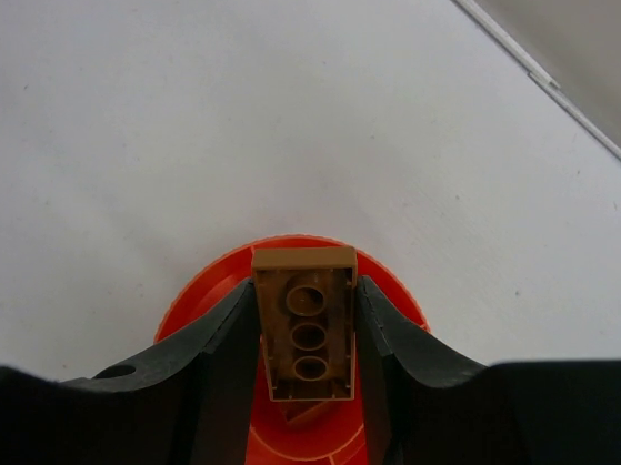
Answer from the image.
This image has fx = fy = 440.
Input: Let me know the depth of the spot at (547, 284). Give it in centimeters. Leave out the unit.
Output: 35.6
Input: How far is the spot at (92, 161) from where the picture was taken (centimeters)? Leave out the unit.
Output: 31.9
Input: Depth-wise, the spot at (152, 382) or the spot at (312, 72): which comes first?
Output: spot at (152, 382)
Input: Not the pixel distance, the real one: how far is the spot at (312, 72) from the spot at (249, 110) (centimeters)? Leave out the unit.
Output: 6.4
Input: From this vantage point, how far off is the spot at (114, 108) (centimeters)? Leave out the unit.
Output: 32.9
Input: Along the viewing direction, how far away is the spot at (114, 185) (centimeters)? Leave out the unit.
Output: 31.7
